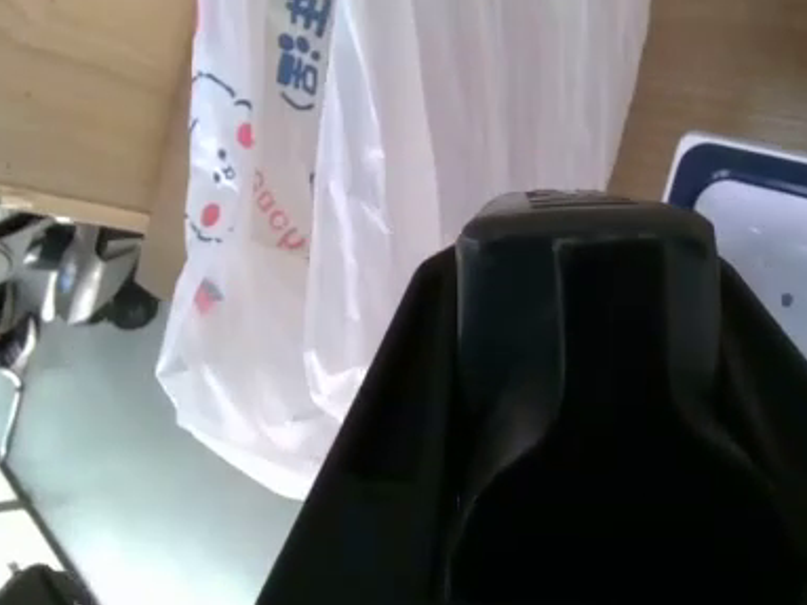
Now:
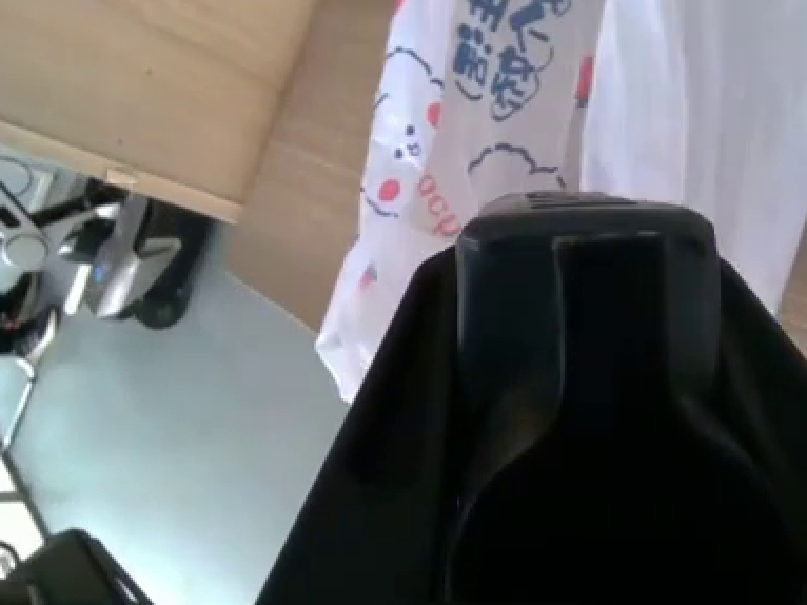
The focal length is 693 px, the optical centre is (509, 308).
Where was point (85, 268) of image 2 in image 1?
[53, 275]
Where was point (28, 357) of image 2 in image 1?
[12, 367]
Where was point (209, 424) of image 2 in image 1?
hidden
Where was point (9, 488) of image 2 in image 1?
[10, 496]
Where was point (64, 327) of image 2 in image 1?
[43, 335]
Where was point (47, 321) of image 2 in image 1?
[27, 330]
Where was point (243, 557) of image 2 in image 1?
[238, 549]
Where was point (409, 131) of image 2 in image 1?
[221, 155]
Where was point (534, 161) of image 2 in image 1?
hidden
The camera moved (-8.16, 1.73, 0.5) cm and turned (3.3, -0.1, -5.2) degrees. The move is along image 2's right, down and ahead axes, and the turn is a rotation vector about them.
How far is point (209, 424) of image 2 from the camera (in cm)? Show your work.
Match in image 1: hidden, so can't triangulate
Depth ≈ 192.6 cm
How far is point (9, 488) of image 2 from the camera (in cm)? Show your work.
Match in image 1: (10, 496)
Lens distortion: small
Without the rotation = (10, 496) rotated by (-3.3, 0.1, 5.2) degrees = (-13, 492)
Disparity in x = -13 − 9 = -22 px
Pixels from centre = -13 − 509 = -522 px
Depth = (focal length × move right − pixels from centre × move ahead) / disparity = (693 × (-8.16) − (-522) × 0.5) / (-22) = (-5654.88 − (-261)) / (-22) = -5393.88 / (-22) = 245.2 cm
